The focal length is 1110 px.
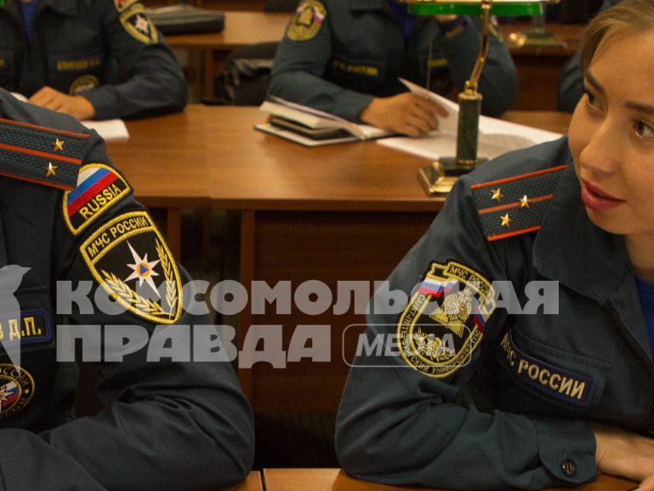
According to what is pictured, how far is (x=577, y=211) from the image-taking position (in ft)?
4.16

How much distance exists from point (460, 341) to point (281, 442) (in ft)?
4.57

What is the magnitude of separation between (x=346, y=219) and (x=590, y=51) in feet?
3.21

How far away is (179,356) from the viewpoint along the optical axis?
3.78ft

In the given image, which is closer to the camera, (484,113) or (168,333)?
(168,333)

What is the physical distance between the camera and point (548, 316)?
129 cm

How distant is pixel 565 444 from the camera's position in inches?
45.2

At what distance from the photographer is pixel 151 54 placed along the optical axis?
2949 millimetres

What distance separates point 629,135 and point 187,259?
2.44m

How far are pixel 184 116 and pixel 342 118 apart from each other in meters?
0.40

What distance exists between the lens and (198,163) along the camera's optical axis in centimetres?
233

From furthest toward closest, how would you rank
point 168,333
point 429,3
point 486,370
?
point 429,3
point 486,370
point 168,333

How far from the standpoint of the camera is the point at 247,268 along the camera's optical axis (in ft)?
7.18

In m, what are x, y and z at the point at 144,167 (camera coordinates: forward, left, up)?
(2.27, 0.38, 0.16)

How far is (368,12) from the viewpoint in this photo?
302 centimetres

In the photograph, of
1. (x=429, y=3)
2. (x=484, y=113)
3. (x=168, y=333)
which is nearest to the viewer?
(x=168, y=333)

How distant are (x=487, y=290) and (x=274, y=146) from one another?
4.25ft

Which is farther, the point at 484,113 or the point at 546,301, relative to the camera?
the point at 484,113

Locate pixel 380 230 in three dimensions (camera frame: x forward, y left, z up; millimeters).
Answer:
(2196, -102, 28)

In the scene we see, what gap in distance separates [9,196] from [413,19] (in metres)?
2.05

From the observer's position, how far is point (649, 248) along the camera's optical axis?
1.28 m

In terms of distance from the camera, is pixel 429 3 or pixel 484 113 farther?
pixel 484 113

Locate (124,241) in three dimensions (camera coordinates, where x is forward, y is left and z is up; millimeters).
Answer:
(1195, 220, 5)
